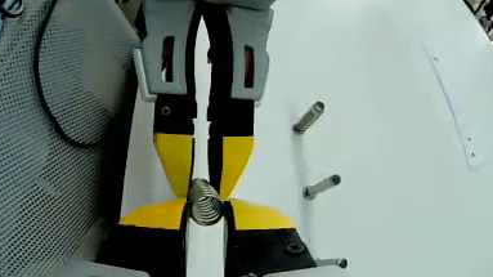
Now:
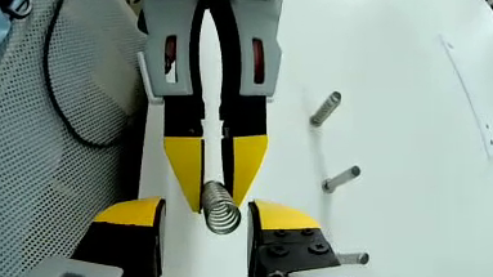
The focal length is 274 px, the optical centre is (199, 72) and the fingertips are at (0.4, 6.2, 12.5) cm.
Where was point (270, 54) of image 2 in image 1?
[260, 61]
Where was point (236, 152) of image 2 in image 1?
[225, 151]
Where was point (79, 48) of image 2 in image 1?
[69, 48]
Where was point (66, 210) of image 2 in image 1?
[51, 209]
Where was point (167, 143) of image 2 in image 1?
[160, 140]
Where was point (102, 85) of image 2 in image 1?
[90, 86]
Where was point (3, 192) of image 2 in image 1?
out of view
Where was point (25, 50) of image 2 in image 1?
[15, 49]
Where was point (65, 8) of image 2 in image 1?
[57, 8]
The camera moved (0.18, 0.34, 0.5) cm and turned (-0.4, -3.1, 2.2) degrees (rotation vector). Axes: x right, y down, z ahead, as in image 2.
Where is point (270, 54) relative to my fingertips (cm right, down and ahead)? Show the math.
Match in image 1: (260, 61)
Lens distortion: small
Corrected for the turn = (260, 61) rotated by (0.4, 3.1, -2.2) degrees = (275, 56)
Disparity in x = 275 − 270 = 5 px, too small to triangulate
Depth by eye ≈ 15.3 cm
Right of the camera = (x − centre x) × depth / focal length = (270 − 199) × 15.3 / 274 = 4.0 cm
Down from the camera = (y − centre y) × depth / focal length = (54 − 72) × 15.3 / 274 = -1.0 cm
Offset = (right, down, depth) − fingertips = (4.0, -1.0, 15.3) − (0.4, 6.2, 12.5) = (3.6, -7.2, 2.8) cm
Between the fingers? no
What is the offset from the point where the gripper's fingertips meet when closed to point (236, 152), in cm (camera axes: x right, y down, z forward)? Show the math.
Match in image 1: (225, 151)
Lens distortion: small
Corrected for the turn = (225, 151) rotated by (0.4, 3.1, -2.2) degrees = (243, 148)
Disparity in x = 243 − 236 = 7 px, too small to triangulate
Depth by eye ≈ 14.5 cm
Right of the camera ≈ 2.0 cm
Down from the camera ≈ 4.4 cm
Offset = (right, down, depth) − fingertips = (2.0, 4.4, 14.5) − (0.4, 6.2, 12.5) = (1.6, -1.8, 2.0) cm
Between the fingers? no
